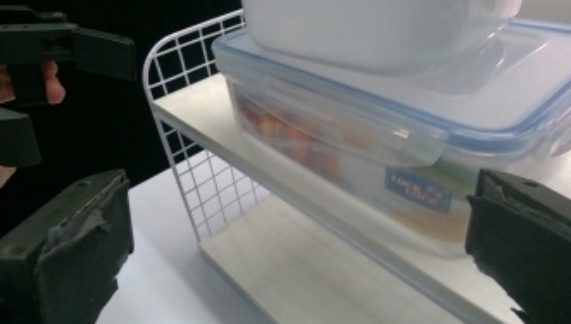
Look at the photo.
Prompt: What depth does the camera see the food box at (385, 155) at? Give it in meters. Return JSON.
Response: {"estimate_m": 0.161}

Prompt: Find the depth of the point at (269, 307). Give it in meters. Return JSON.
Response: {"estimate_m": 0.367}

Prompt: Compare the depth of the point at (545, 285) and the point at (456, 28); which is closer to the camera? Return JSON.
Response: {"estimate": "point at (545, 285)"}

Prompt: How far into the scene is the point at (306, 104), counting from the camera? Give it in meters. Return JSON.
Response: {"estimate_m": 0.186}

